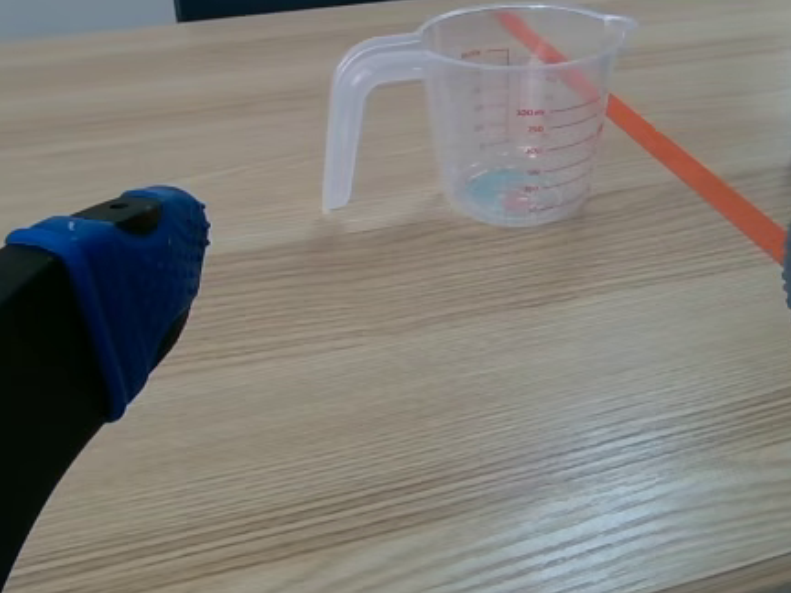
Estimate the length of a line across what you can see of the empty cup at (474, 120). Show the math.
Actual size ≈ 10.7 cm
Opposite edges: (465, 215), (485, 6)
Size in pixels = √((485 − 465)² + (215 − 6)²) = 210 px
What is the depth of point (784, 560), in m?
0.200
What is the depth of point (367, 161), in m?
0.409
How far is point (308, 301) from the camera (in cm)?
30.4
